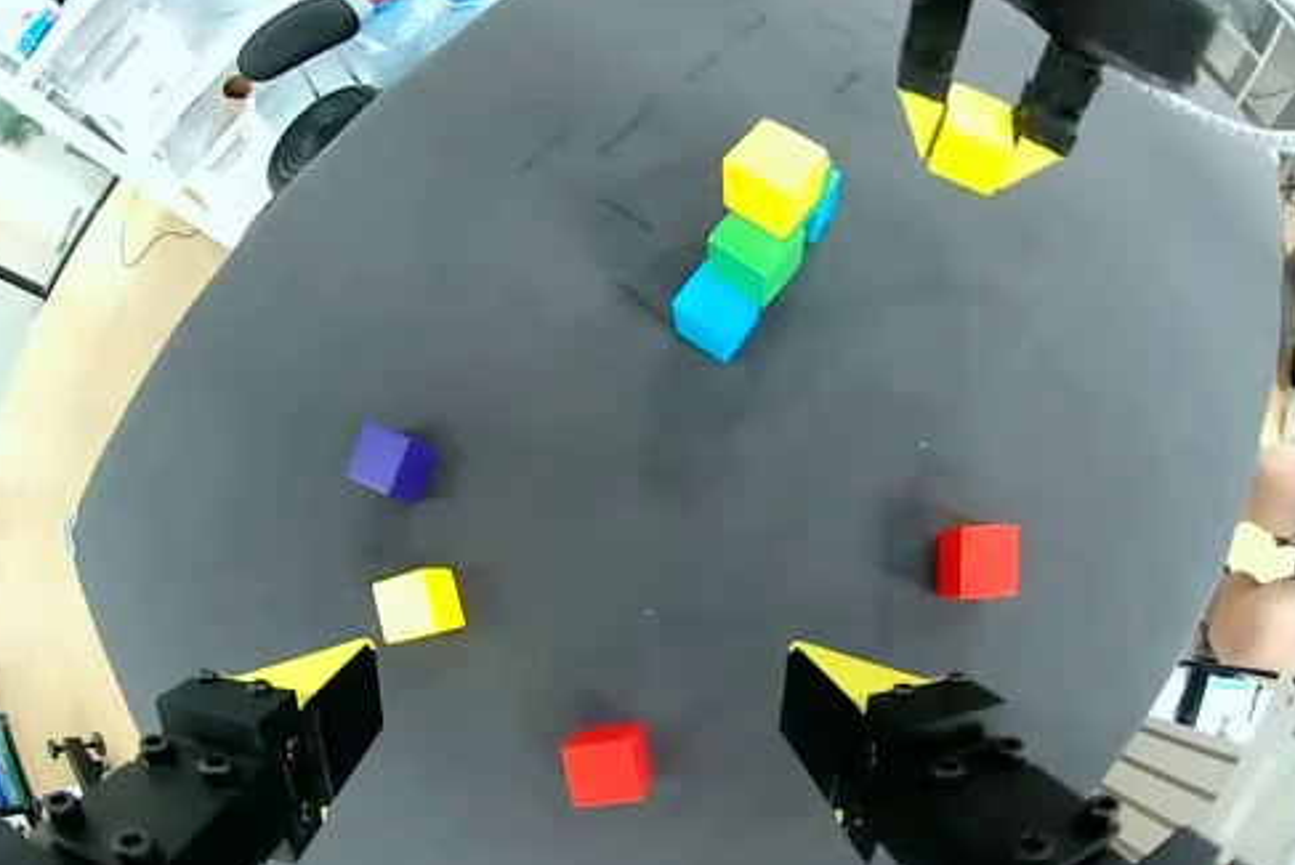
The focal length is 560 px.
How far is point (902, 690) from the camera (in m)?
0.076
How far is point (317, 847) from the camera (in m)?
0.261
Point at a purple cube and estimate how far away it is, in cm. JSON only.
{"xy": [389, 461], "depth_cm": 26.3}
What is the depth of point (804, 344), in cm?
25.1
